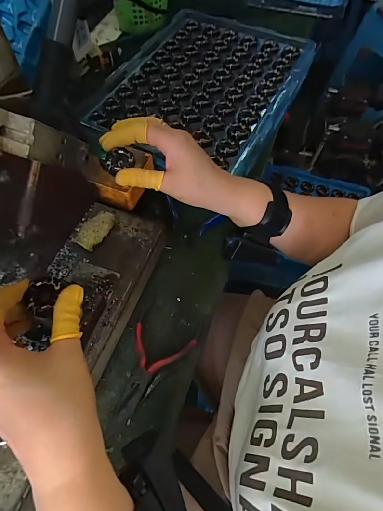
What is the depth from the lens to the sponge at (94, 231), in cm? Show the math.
Edges: (111, 212), (79, 246)
Actual size across the line of sight ≈ 5.2 cm
Size in the image = √((111 - 79)² + (246 - 212)²) = 47 px
Focal length ≈ 330 px
Depth = focal length · actual size / size in the image = 330 · 5.2 / 47 = 36.5 cm
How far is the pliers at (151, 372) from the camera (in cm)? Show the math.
Edges: (144, 324), (116, 420)
Actual size across the line of sight ≈ 10.5 cm
Size in the image = √((144 - 116)² + (420 - 324)²) = 100 px
Depth = focal length · actual size / size in the image = 330 · 10.5 / 100 = 34.6 cm
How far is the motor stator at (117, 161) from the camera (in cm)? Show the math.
Edges: (99, 160), (135, 160)
Actual size across the line of sight ≈ 3.8 cm
Size in the image = 135 - 99 = 36 px
Depth = focal length · actual size / size in the image = 330 · 3.8 / 36 = 34.8 cm
